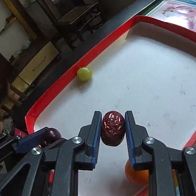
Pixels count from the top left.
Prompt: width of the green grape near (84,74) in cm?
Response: The real-world width of the green grape near (84,74) is close to 2.7 cm.

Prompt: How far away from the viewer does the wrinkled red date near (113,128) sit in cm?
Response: Measured from the camera, the wrinkled red date near (113,128) is 10.4 cm away.

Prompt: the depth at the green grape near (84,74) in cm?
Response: The camera sees the green grape near (84,74) at a depth of 21.6 cm.

